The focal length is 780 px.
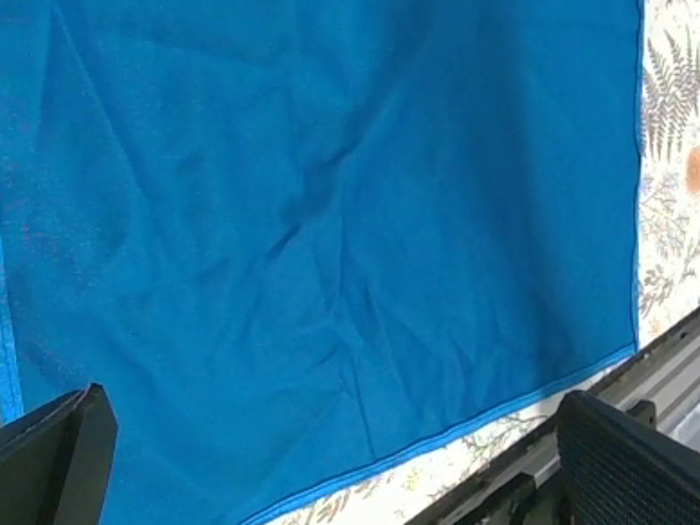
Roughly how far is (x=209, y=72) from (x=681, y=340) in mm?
520

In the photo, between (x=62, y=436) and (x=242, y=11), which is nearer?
(x=62, y=436)

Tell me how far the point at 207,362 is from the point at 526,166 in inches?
9.75

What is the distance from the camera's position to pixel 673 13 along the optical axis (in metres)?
0.605

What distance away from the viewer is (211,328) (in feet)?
1.012

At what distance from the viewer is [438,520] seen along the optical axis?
43.4 cm

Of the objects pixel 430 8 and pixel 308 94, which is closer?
pixel 308 94

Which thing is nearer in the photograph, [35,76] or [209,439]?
[35,76]

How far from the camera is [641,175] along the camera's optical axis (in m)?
0.586

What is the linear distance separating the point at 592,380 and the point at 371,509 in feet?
0.775

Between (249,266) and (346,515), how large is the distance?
14.0 centimetres

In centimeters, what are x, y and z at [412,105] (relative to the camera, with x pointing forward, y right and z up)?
(38.9, 3.1, 7.8)

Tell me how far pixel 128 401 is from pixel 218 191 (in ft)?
0.290

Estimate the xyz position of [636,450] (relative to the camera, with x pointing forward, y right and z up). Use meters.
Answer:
(0.108, 0.040, -0.027)

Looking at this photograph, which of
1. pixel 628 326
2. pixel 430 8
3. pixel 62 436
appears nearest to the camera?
pixel 62 436

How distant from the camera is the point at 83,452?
5.18 inches

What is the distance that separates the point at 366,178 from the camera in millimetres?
368

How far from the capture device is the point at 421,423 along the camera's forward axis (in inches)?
16.23

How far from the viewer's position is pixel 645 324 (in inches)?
24.10

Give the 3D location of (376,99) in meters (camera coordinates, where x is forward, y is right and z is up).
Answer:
(0.370, 0.013, 0.076)

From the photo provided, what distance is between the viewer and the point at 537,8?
0.464 metres

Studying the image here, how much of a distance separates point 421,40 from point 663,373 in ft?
1.299

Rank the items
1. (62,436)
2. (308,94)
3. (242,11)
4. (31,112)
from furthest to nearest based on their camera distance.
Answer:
(308,94)
(242,11)
(31,112)
(62,436)
